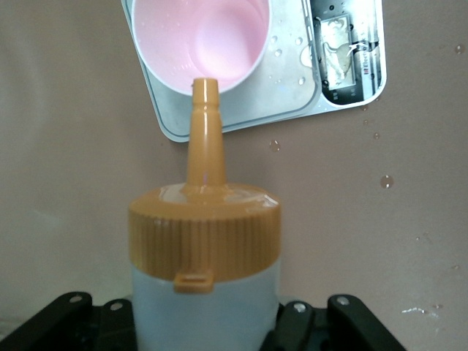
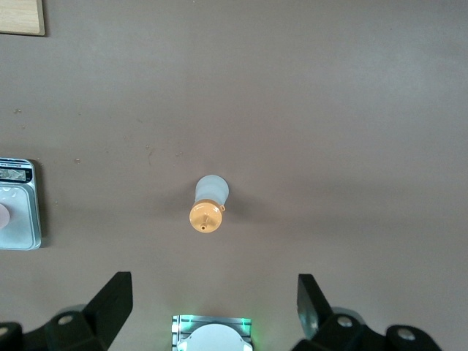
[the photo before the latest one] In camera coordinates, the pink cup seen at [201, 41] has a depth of 22.9 cm.
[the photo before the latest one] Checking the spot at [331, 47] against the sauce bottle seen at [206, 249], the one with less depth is the sauce bottle seen at [206, 249].
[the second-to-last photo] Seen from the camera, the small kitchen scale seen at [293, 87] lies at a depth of 22.9 cm.
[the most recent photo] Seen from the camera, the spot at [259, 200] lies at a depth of 62.3 cm.
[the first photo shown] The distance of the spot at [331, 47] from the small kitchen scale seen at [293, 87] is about 4.5 cm.
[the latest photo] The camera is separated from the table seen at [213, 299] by 68.5 cm.
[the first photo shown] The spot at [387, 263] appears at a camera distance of 29.8 cm.
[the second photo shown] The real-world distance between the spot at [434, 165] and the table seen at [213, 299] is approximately 59.0 cm.
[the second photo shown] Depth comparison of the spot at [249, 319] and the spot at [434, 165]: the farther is the spot at [249, 319].
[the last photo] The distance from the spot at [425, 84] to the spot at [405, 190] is 22.2 cm.
